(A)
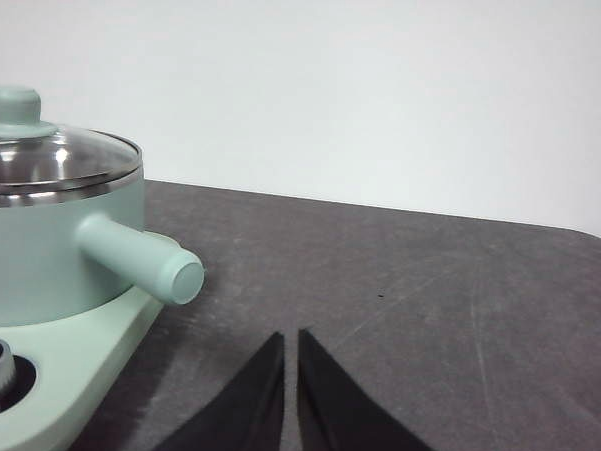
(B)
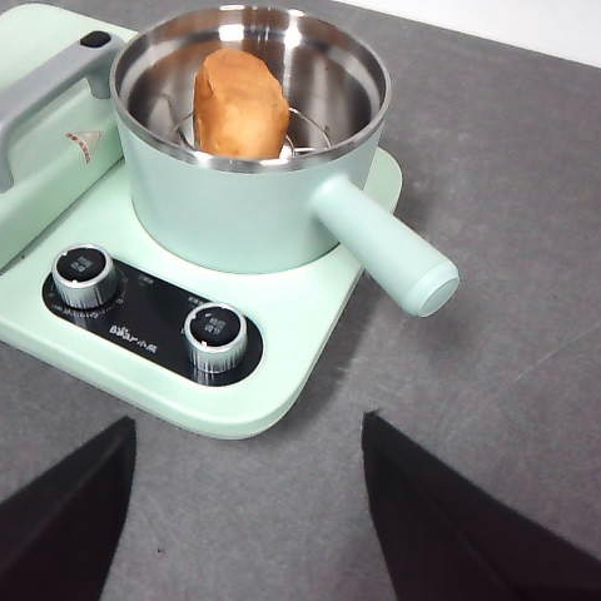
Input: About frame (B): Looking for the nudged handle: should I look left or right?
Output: left
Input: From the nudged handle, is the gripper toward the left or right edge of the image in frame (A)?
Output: right
